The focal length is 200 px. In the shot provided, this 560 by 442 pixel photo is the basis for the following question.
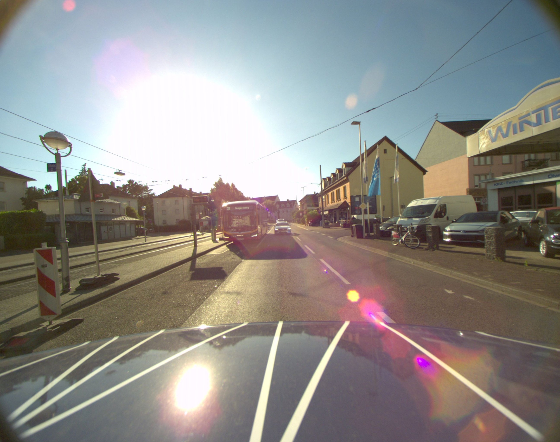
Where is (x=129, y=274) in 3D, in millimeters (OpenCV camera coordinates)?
(-5148, 1739, 6699)

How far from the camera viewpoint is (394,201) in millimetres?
29050

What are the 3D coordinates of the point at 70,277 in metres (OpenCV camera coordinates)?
(-7.82, 2.00, 7.30)

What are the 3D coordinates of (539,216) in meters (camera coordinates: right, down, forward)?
(8.98, -0.24, 6.83)

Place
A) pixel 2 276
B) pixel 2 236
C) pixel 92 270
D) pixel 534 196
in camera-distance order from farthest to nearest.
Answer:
1. pixel 2 236
2. pixel 534 196
3. pixel 2 276
4. pixel 92 270

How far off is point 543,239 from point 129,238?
37553 millimetres

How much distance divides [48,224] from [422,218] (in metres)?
35.6

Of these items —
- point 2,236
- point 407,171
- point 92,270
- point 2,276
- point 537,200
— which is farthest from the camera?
point 407,171

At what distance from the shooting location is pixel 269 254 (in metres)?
9.79

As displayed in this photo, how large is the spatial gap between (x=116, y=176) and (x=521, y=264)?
18269 mm

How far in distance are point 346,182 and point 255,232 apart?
21.0 m

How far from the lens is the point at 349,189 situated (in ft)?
95.0

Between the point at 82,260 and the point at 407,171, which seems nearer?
the point at 82,260

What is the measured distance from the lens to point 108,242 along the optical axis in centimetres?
2419

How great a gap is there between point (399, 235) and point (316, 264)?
5200 millimetres

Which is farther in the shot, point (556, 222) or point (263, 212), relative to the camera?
point (263, 212)

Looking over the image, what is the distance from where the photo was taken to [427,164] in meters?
36.9

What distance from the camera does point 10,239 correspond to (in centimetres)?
1713

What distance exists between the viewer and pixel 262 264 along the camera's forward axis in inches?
304

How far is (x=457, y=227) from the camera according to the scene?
9016mm

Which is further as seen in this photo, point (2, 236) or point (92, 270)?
point (2, 236)

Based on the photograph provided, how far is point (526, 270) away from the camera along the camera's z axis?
5374mm

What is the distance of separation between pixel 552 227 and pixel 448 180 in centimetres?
3339
